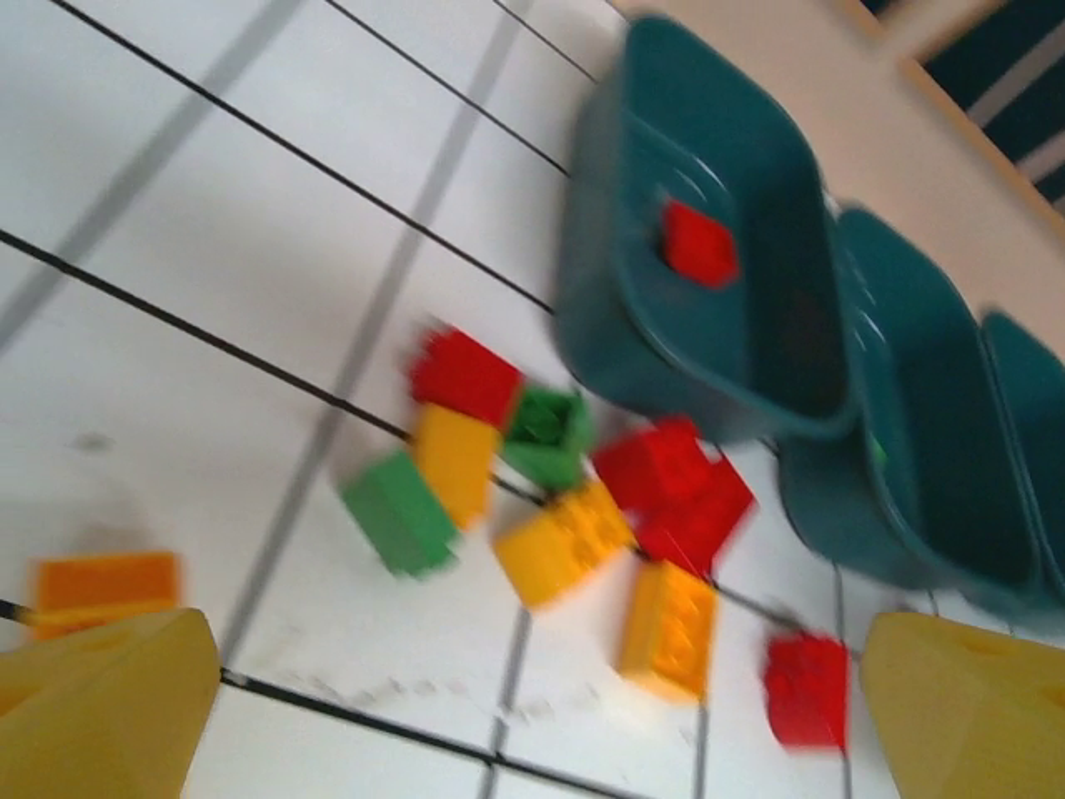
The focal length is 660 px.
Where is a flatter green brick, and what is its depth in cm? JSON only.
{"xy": [390, 500], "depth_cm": 21.5}
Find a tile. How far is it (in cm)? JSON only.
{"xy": [242, 240], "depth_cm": 25.3}
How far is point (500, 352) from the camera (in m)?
0.303
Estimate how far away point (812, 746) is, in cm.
29.6
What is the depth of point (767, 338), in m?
0.395
